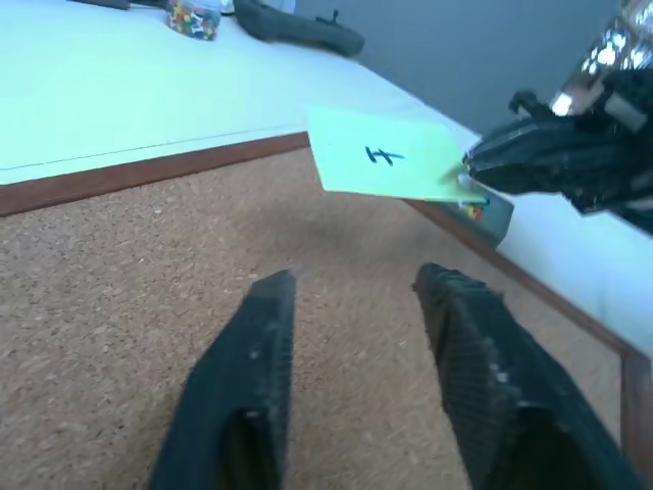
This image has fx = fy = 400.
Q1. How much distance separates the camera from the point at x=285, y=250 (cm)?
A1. Approx. 21.4 centimetres.

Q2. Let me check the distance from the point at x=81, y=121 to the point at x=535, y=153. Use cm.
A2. Approx. 25.6 centimetres.

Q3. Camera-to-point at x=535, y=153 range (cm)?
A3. Approx. 17.1 centimetres.

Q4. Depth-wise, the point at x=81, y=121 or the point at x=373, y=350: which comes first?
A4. The point at x=373, y=350.

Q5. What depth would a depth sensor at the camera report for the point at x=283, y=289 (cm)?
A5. Approx. 9.2 centimetres.

